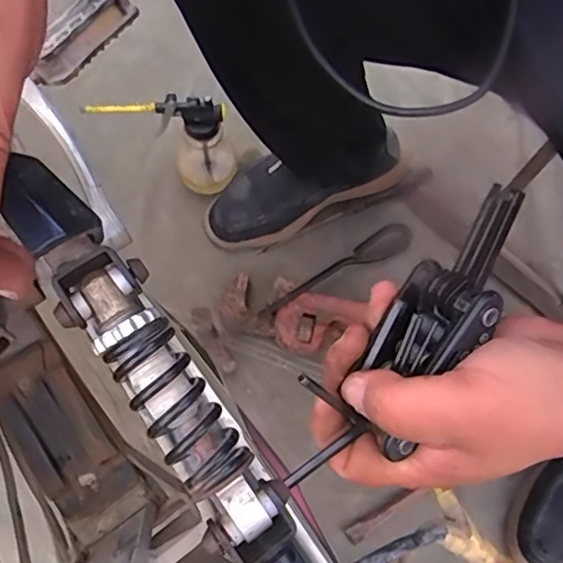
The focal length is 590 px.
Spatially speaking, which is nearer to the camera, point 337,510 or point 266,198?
point 337,510

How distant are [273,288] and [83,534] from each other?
1.211 feet

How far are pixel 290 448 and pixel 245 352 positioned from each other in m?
0.128

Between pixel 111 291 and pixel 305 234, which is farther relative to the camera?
pixel 305 234

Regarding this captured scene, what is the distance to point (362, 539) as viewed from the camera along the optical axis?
0.647m

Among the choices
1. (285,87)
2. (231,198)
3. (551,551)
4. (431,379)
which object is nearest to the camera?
(431,379)

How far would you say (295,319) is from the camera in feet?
2.314

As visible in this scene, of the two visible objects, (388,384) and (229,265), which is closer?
(388,384)

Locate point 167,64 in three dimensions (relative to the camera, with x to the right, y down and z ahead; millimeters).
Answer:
(-156, -300, 808)

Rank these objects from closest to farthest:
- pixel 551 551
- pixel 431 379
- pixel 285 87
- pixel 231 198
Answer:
pixel 431 379, pixel 285 87, pixel 551 551, pixel 231 198

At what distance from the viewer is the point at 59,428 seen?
42.6cm

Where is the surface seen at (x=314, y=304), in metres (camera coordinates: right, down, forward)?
(0.041, 0.028, 0.719)

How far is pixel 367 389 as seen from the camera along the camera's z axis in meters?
0.255

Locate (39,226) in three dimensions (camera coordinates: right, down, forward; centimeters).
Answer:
(-10.2, -2.3, 24.7)

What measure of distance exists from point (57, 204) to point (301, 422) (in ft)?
1.712

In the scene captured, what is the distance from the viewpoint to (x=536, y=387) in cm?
23.6

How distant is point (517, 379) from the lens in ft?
0.776

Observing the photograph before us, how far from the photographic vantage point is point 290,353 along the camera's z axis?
0.714 metres

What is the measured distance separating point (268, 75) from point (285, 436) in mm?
413

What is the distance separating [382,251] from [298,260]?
0.351ft

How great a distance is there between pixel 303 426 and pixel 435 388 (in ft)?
1.638

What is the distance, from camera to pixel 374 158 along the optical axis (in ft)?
2.227

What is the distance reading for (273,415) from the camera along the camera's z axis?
71.3 cm
